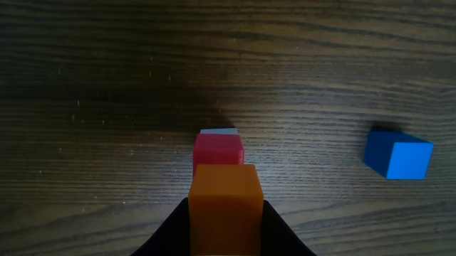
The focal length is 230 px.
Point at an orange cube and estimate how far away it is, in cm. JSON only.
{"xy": [226, 203], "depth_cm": 7.9}
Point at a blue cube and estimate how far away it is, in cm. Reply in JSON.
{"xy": [399, 156], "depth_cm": 14.7}
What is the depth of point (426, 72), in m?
0.16
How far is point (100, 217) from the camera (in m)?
0.18
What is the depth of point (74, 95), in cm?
15.6
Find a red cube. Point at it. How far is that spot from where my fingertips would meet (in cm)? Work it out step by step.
Where the fingertips would meet: pixel (223, 213), depth ≈ 9.6 cm
Red cube: pixel (219, 150), depth ≈ 11.5 cm
Ahead = object depth - fingertip depth = 11.5 - 9.6 = 1.9 cm
Right of the fingertips ≈ -0.2 cm
Down from the fingertips ≈ -2.5 cm
Straight-line distance = √(ahead² + right² + down²) = √(1.9² + (-0.2)² + (-2.5)²) = 3.1 cm
